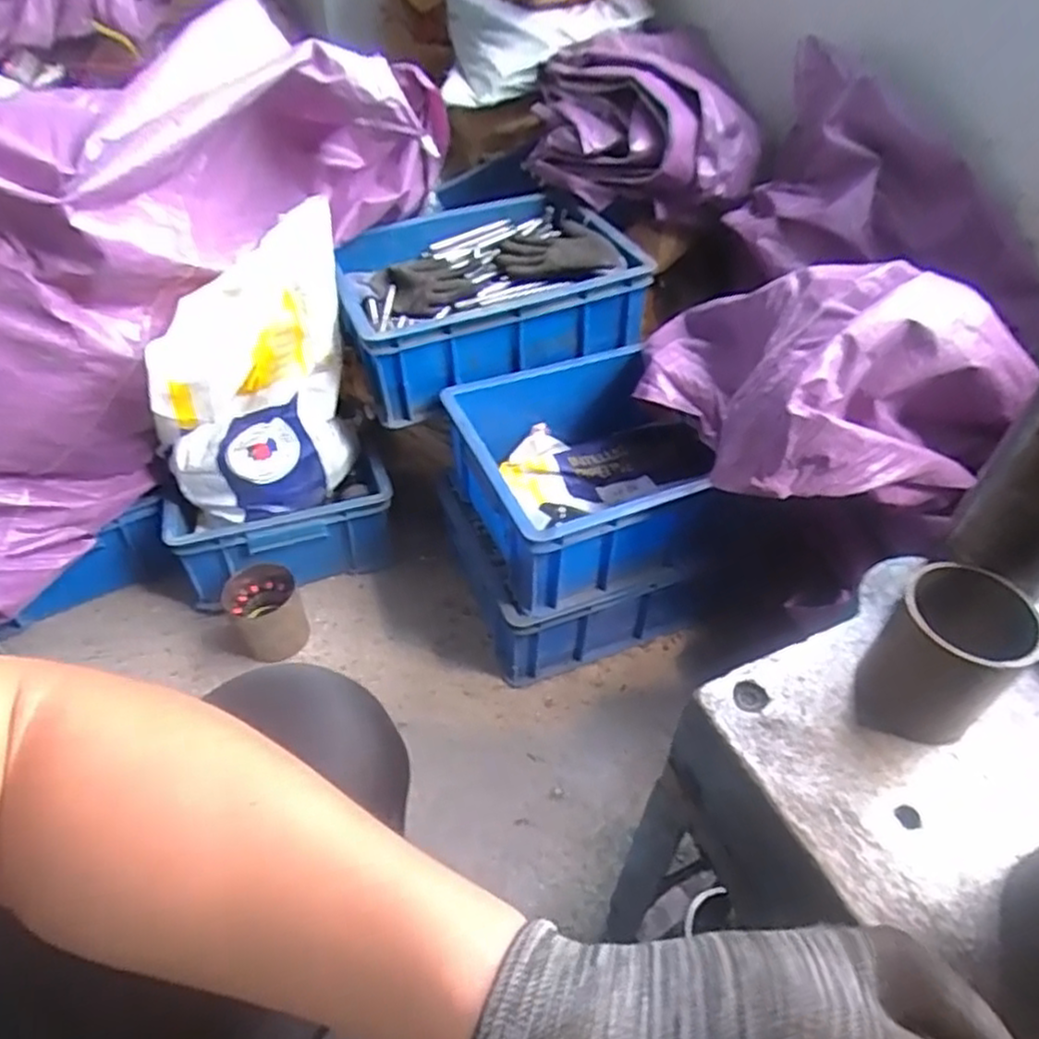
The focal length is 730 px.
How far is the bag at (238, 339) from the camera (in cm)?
88.7
